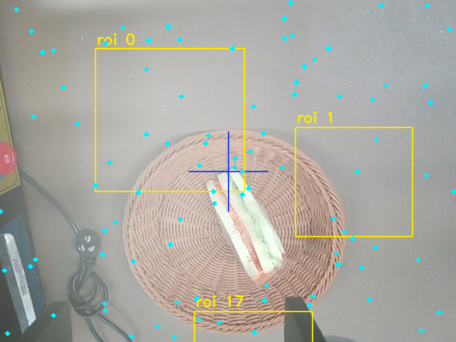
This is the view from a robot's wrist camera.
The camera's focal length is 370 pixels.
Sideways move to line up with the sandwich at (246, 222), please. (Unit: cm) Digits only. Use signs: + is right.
+3.3
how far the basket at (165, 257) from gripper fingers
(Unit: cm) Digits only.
40.0
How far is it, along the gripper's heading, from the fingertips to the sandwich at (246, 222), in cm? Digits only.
28.0
